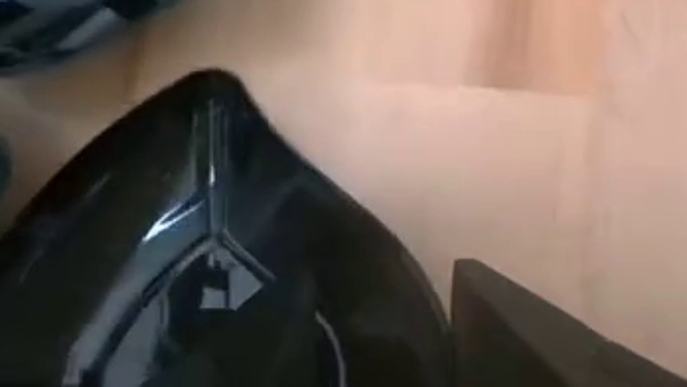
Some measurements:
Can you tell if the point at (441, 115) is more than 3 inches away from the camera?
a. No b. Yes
b. Yes
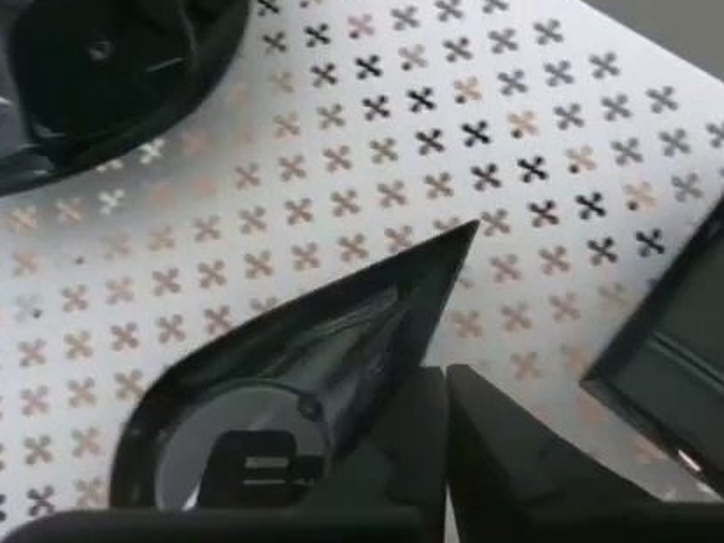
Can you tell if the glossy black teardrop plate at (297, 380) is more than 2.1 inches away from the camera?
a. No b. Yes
b. Yes
